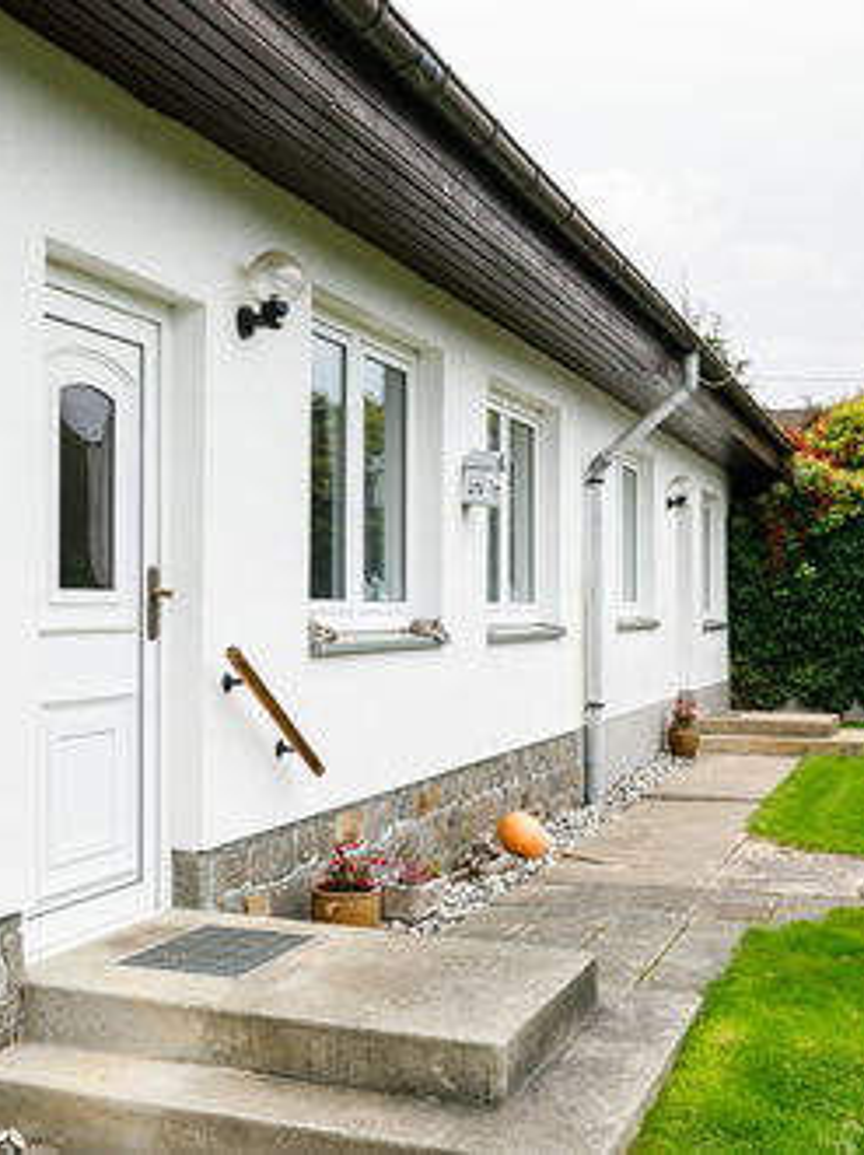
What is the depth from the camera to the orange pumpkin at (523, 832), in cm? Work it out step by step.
Edges: (495, 837), (551, 837)
Actual size across the view ≈ 31.7 cm
Size in pixels = 551 - 495 = 56 px
Focal length ≈ 1370 px
Distance = focal length × actual size / size in pixels = 1370 × 31.7 / 56 = 775.5 cm
